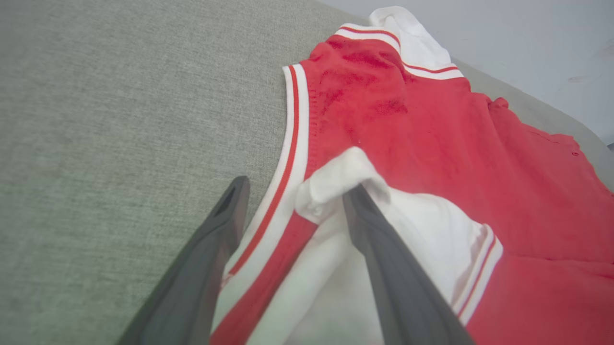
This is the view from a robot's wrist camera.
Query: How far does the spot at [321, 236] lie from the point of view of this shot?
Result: 110 millimeters
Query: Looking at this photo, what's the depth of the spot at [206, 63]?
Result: 160 millimeters
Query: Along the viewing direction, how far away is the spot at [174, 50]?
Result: 157 millimeters
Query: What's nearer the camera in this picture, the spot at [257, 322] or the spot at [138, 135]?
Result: the spot at [257, 322]
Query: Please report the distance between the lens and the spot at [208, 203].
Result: 114 millimeters
